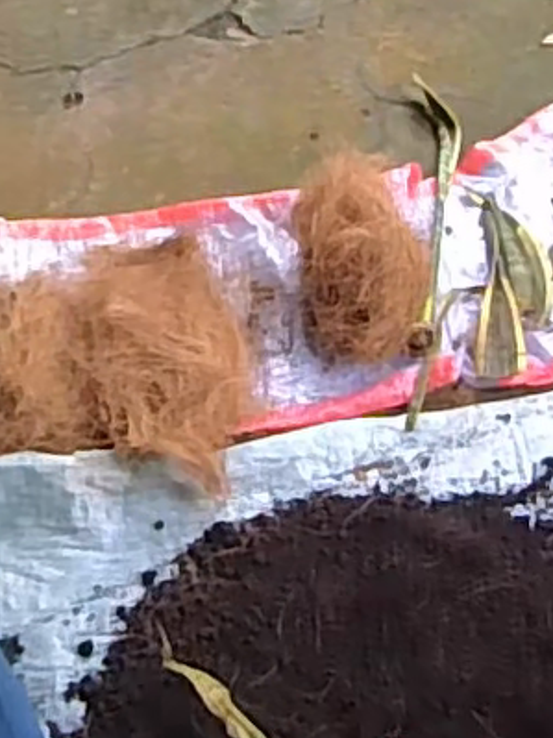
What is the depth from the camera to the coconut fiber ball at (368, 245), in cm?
94.0
